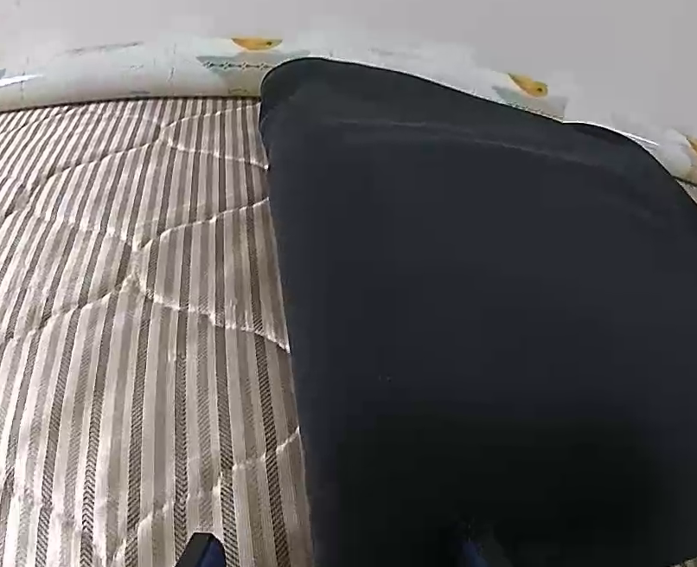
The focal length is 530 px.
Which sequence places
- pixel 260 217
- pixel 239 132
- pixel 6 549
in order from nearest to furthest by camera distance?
pixel 6 549, pixel 260 217, pixel 239 132

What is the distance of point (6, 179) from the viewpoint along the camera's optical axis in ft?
0.967

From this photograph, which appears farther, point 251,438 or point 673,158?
point 673,158

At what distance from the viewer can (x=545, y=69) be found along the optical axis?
507 mm

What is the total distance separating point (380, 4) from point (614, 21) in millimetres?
249

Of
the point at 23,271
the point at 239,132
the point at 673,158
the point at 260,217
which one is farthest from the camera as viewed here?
the point at 673,158

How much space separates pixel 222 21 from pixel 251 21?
2.5 cm

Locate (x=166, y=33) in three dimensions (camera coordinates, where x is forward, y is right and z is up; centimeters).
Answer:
(42.5, -15.5, 22.7)

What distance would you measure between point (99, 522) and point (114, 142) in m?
0.273

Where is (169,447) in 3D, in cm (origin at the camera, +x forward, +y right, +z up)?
(17.1, -6.1, -5.3)

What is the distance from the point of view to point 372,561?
0.387 feet

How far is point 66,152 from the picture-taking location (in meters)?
0.324

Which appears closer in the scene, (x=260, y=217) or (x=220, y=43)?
(x=260, y=217)

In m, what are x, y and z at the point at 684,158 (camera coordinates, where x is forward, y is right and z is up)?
(0.547, 0.391, 0.169)

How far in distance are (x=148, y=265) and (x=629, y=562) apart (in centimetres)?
23.0

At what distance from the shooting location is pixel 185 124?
1.231ft

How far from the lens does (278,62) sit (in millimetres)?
431

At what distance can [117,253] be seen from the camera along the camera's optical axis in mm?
248

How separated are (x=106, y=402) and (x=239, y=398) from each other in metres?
0.050

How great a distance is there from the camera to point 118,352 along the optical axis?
199mm

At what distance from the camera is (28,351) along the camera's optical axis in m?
0.192

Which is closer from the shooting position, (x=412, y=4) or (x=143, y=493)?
(x=143, y=493)

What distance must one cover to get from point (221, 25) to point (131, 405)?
372 mm
